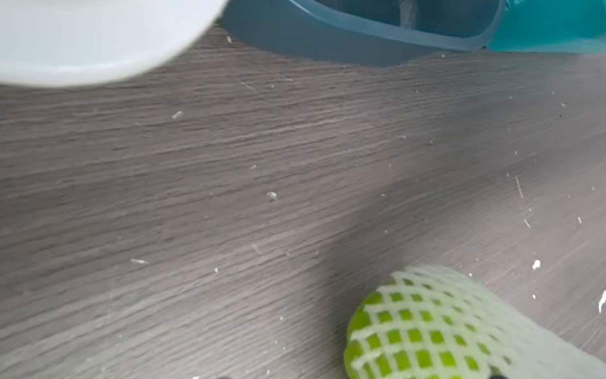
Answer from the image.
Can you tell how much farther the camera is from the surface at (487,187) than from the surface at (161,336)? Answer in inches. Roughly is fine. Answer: Looks like 4 inches.
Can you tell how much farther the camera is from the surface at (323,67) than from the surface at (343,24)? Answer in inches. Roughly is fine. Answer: Looks like 3 inches.
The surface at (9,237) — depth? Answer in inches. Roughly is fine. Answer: 6 inches, roughly.
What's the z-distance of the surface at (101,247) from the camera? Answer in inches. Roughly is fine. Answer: Somewhere near 7 inches.
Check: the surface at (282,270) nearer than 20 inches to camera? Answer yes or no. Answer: yes
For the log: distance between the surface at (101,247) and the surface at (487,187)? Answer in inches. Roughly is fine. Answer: Close to 9 inches.
